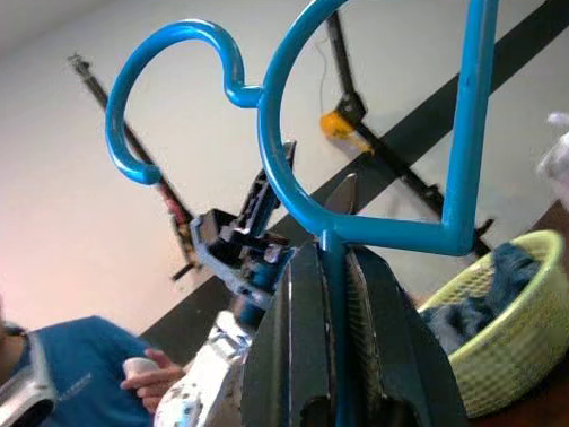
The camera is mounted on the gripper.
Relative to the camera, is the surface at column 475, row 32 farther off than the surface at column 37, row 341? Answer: no
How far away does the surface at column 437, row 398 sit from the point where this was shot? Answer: 6.9 centimetres
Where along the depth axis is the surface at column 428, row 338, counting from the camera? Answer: 8.0 centimetres
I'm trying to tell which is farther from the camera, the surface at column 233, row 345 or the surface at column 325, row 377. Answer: the surface at column 233, row 345
